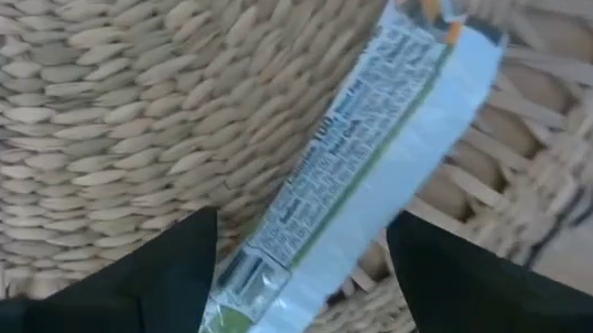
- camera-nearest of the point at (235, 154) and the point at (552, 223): point at (235, 154)
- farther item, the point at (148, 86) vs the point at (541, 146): point at (541, 146)
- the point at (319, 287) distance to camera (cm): 10.2
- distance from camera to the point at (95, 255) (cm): 10.7
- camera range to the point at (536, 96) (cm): 11.2
